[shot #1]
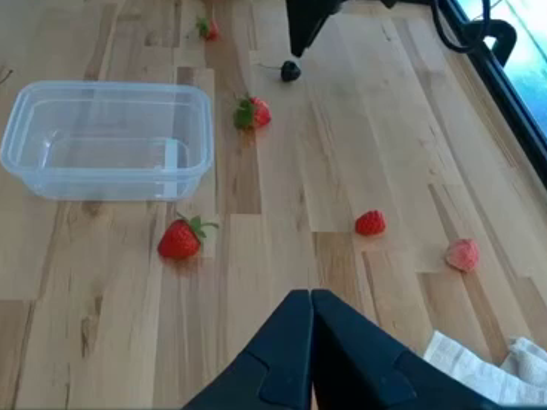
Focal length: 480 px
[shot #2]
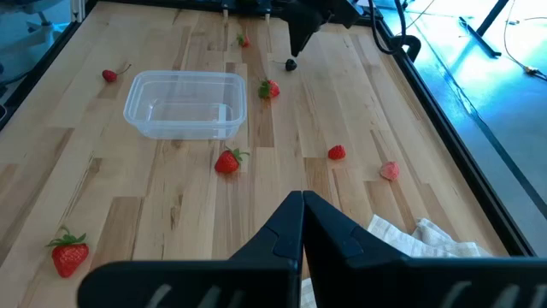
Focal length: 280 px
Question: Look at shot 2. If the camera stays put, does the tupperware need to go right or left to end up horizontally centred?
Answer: Right.

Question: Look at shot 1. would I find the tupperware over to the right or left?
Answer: Left.

